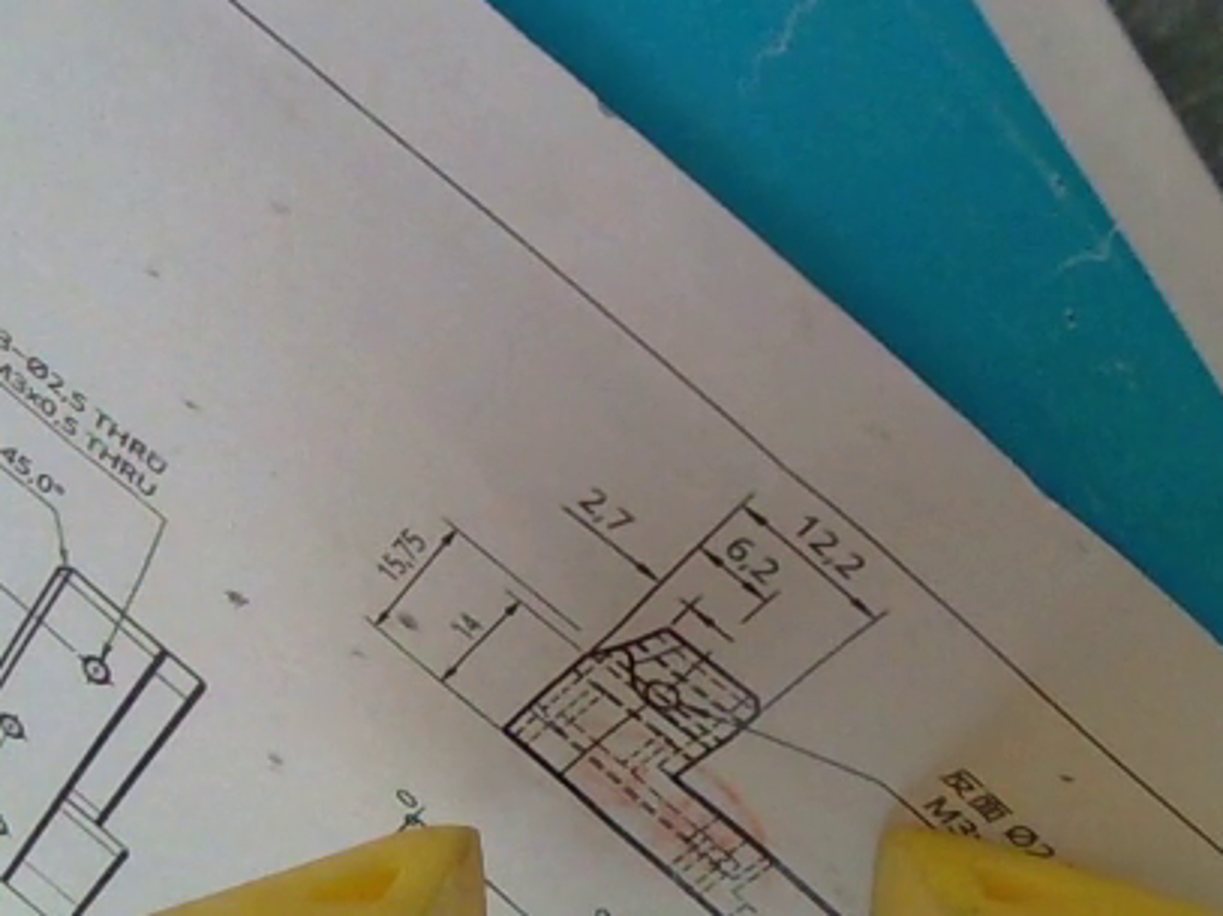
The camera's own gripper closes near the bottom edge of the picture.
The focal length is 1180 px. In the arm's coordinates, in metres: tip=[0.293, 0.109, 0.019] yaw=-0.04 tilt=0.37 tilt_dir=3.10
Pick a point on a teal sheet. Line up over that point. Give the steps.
Teal sheet: at (914, 121)
Going straight down, the gripper lands at: (705, 849)
Error right in the image: about 0.013 m
Error up in the image: about 0.060 m
Image right, in the arm's axes = (cos(yaw), sin(yaw)) = (cos(-0.04), sin(-0.04)) = (0.999, -0.040)
Image up, in the arm's axes = (-sin(yaw), cos(yaw)) = (0.040, 0.999)
Move = error right * image right + error up * image up = 0.013 * (0.999, -0.040) + 0.060 * (0.040, 0.999) = (0.015, 0.059) m
Goal = tip + move = (0.293, 0.109) + (0.015, 0.059) = (0.308, 0.168) m
Distance to move = sqrt(0.015^2 + 0.059^2) = 0.061 m
Already lined up (within 0.02 m)? 0.061 >= 0.02, so no
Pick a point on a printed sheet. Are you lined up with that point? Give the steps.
Printed sheet: at (317, 268)
Going straight down, the gripper lands at: (705, 849)
Error right in the image: about -0.029 m
Error up in the image: about 0.047 m
Image right, in the arm's axes = (cos(yaw), sin(yaw)) = (cos(-0.04), sin(-0.04)) = (0.999, -0.040)
Image up, in the arm's axes = (-sin(yaw), cos(yaw)) = (0.040, 0.999)
Move = error right * image right + error up * image up = -0.029 * (0.999, -0.040) + 0.047 * (0.040, 0.999) = (-0.027, 0.048) m
Goal = tip + move = (0.293, 0.109) + (-0.027, 0.048) = (0.266, 0.157) m
Distance to move = sqrt((-0.027)^2 + 0.048^2) = 0.055 m
Lined up (within 0.02 m)? 0.055 >= 0.02, so no
